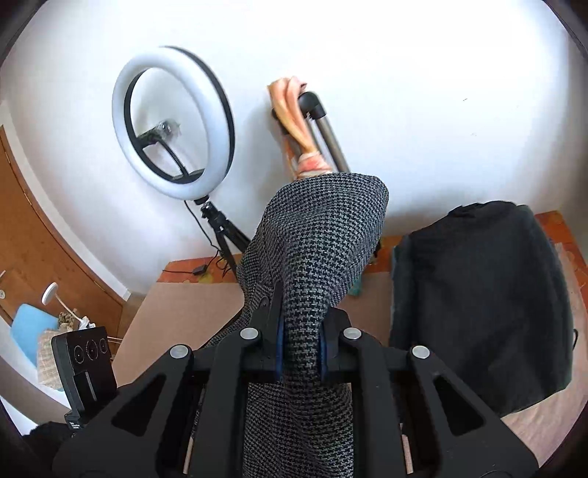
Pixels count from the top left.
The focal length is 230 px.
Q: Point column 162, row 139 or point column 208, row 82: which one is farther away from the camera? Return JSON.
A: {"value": "point column 162, row 139"}
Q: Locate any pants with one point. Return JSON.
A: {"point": [315, 238]}
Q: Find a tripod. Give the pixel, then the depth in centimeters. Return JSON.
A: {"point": [223, 227], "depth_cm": 37.3}
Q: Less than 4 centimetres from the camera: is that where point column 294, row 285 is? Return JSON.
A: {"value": false}
